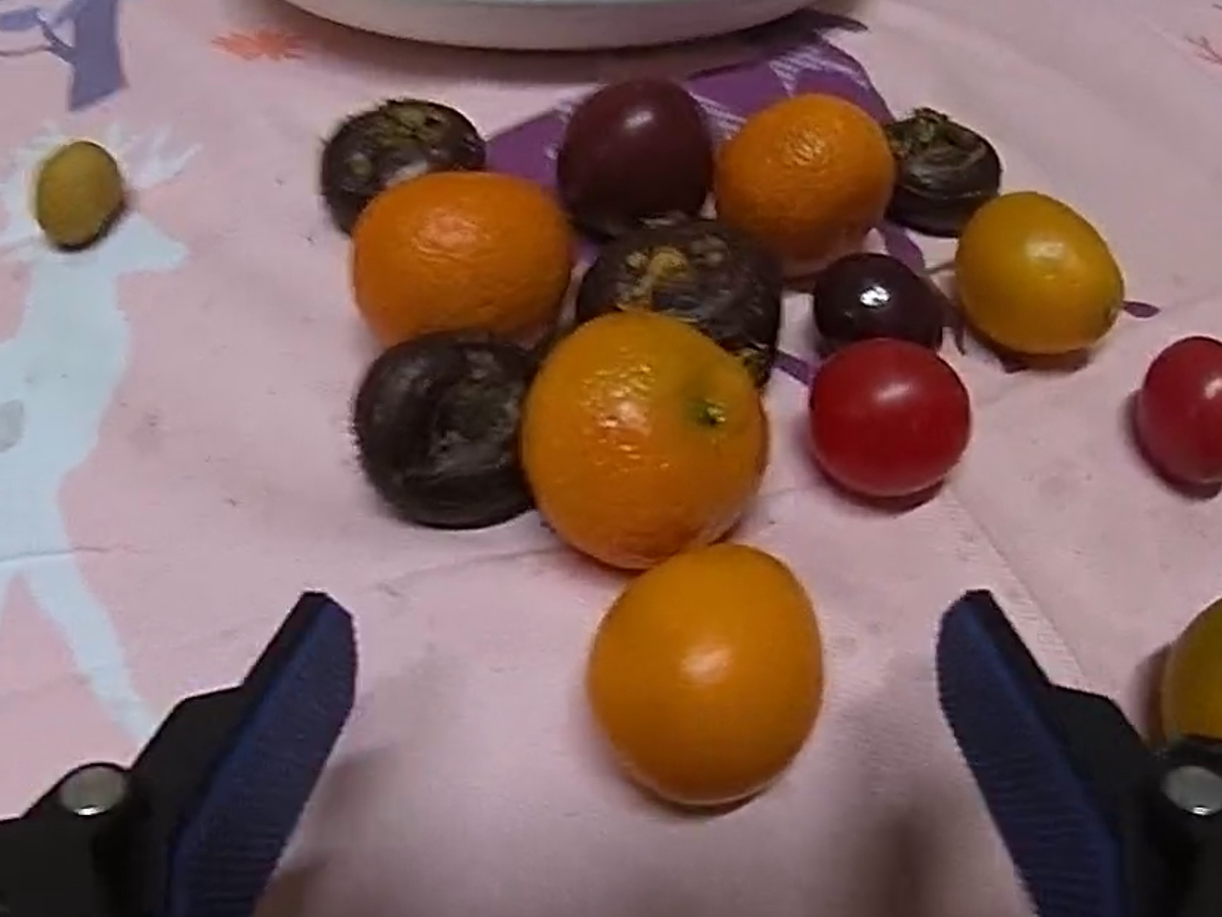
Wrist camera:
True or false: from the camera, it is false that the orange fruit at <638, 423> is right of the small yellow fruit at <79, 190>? false
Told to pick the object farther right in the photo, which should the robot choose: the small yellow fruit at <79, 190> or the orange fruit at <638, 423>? the orange fruit
